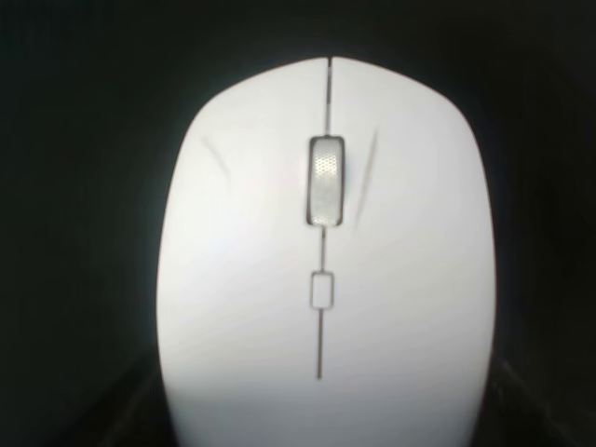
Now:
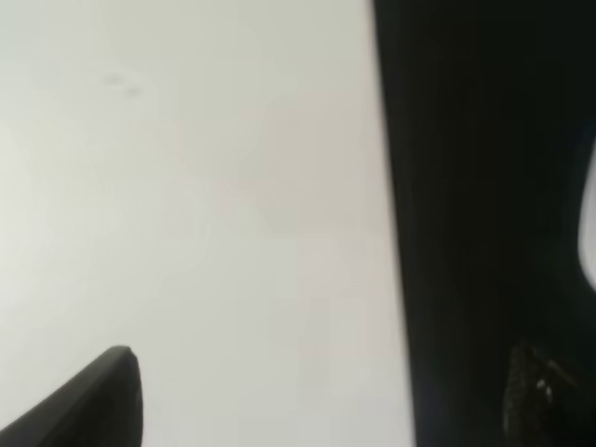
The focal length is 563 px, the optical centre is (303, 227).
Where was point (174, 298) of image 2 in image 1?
out of view
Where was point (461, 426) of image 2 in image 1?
out of view
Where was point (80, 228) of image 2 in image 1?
out of view
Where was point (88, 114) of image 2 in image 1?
out of view
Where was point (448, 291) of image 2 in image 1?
out of view
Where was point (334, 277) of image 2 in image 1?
out of view
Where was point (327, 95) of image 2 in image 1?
out of view
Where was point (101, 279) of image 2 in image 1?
out of view
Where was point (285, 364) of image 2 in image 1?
out of view
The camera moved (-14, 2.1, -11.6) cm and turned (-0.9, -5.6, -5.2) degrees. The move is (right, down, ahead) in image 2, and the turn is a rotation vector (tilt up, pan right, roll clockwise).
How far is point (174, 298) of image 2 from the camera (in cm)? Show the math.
Same point in image 1: out of view, so can't triangulate
Estimated depth ≈ 26.9 cm
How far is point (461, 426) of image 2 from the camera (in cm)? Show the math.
Same point in image 1: out of view, so can't triangulate
Estimated depth ≈ 28.0 cm
